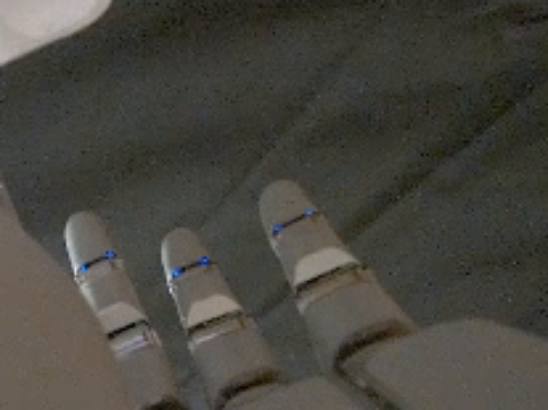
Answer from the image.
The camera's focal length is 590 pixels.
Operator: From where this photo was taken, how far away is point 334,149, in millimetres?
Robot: 506
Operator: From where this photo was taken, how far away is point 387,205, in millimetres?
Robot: 499
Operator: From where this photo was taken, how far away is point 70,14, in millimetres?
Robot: 135
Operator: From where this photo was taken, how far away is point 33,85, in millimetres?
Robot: 576
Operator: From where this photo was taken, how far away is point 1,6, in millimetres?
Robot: 127
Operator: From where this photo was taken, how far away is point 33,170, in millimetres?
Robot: 579
